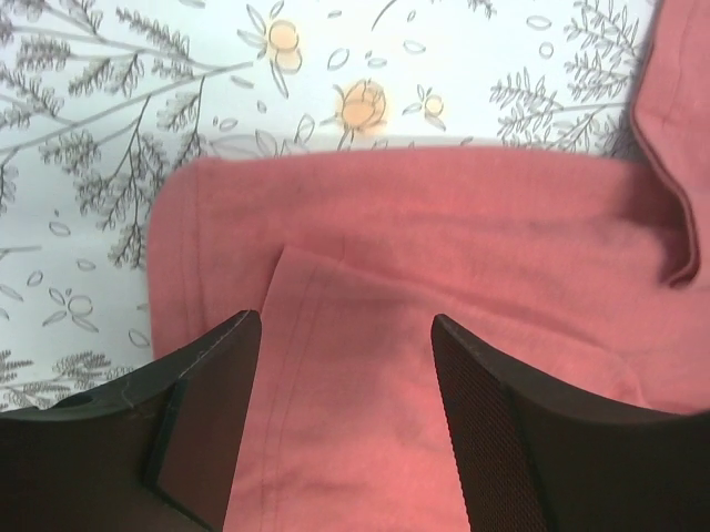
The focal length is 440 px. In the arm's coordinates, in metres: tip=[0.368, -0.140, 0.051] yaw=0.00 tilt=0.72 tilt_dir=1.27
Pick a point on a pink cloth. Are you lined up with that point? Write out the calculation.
Pink cloth: at (548, 252)
Where the gripper would land, going straight down: (331, 309)
Error right in the image ≈ 0.086 m
Error up in the image ≈ 0.020 m
Image right, in the arm's axes = (cos(yaw), sin(yaw)) = (cos(0.00), sin(0.00)) = (1.000, 0.000)
Image up, in the arm's axes = (-sin(yaw), cos(yaw)) = (0.000, 1.000)
Move = error right × image right + error up × image up = 0.086 × (1.000, 0.000) + 0.020 × (0.000, 1.000) = (0.086, 0.020) m
Target = tip + move = (0.368, -0.140) + (0.086, 0.020) = (0.454, -0.120) m
Distance to move = √(0.086² + 0.020²) = 0.088 m
Lined up (within 0.02 m)? 0.088 ≥ 0.02, so no
